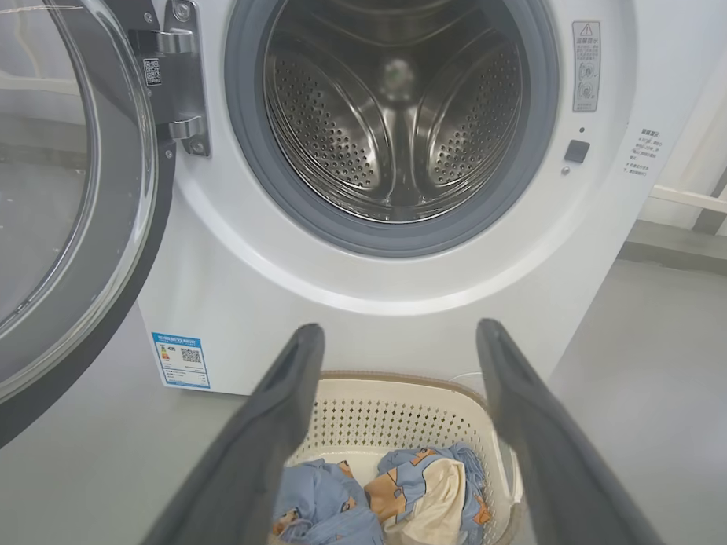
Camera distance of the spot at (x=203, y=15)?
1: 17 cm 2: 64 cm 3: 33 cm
3

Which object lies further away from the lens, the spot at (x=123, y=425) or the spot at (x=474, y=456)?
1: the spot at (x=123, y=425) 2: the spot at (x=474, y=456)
1

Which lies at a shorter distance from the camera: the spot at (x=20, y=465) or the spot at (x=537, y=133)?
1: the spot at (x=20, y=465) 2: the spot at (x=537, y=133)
2

